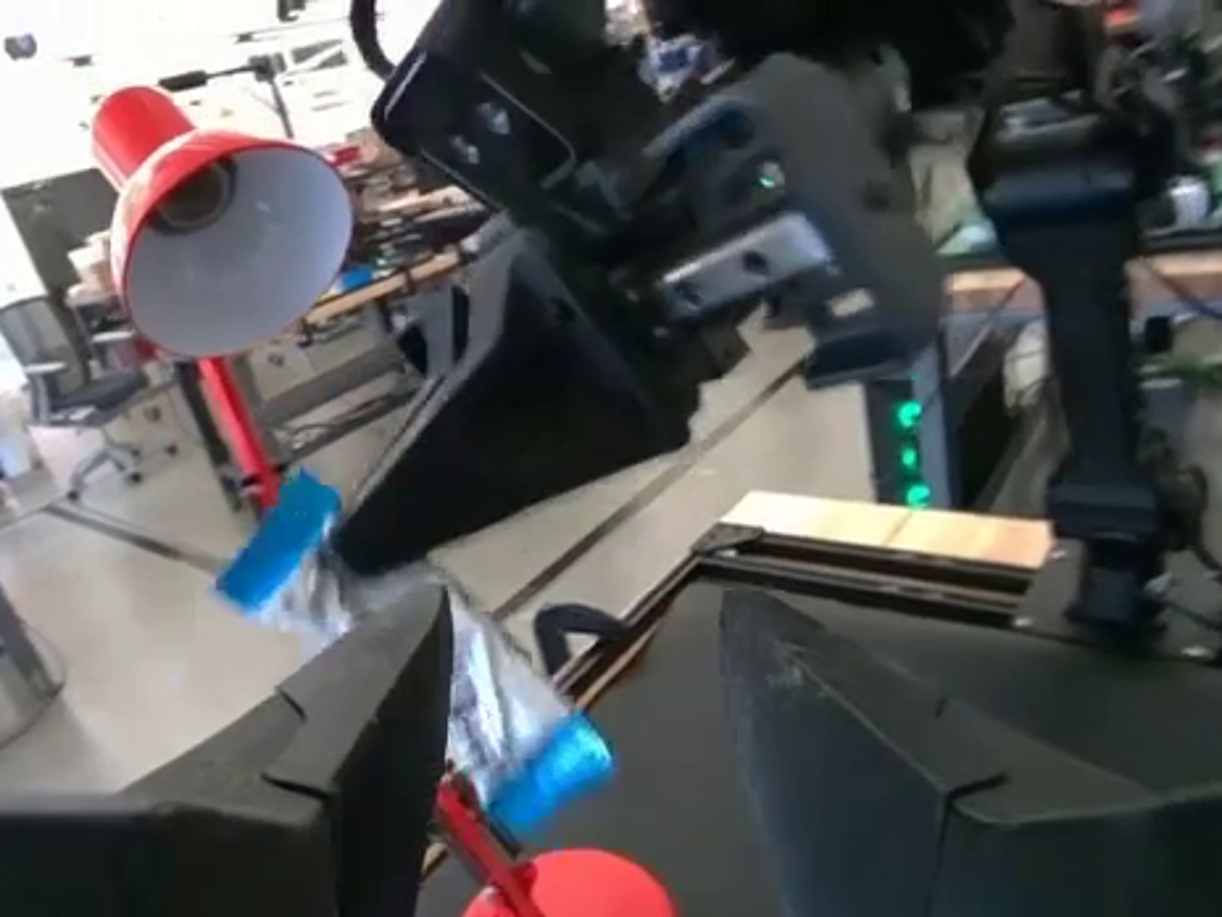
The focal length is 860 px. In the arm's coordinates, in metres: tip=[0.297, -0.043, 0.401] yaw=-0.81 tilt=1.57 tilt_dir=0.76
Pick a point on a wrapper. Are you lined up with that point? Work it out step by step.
Wrapper: pixel (525, 747)
Where the gripper would land if it went straight down: below the image
Offset right in the image ~ -0.017 m
Offset up in the image ~ 0.030 m
Image right, in the arm's axes = (cos(yaw), sin(yaw)) = (cos(-0.81), sin(-0.81)) = (0.689, -0.724)
Image up, in the arm's axes = (-sin(yaw), cos(yaw)) = (0.724, 0.689)
Move = offset right * image right + offset up * image up = -0.017 * (0.689, -0.724) + 0.030 * (0.724, 0.689) = (0.010, 0.033) m
Target = tip + move = (0.297, -0.043) + (0.010, 0.033) = (0.307, -0.010) m
Distance to move = sqrt(0.010**2 + 0.033**2) = 0.034 m
Lined up (within 0.02 m)? 0.034 >= 0.02, so no
